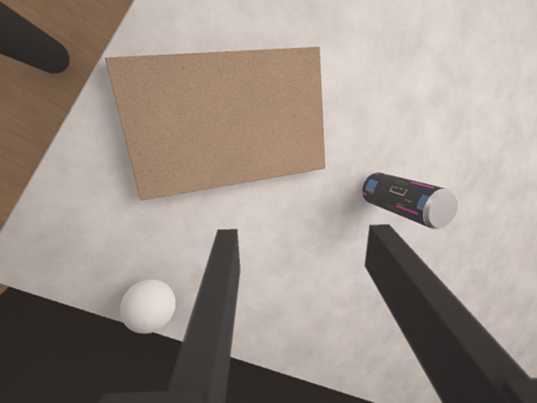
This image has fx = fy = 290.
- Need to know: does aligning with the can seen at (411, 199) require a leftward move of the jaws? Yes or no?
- no
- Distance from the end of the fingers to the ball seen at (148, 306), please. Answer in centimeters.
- ~29.3 centimeters
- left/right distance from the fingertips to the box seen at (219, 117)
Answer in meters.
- left: 0.070 meters
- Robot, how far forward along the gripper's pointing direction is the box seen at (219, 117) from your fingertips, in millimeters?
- ~258 millimeters
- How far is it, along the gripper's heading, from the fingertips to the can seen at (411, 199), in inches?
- ~9.0 inches
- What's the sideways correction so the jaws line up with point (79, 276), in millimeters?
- left: 257 millimeters
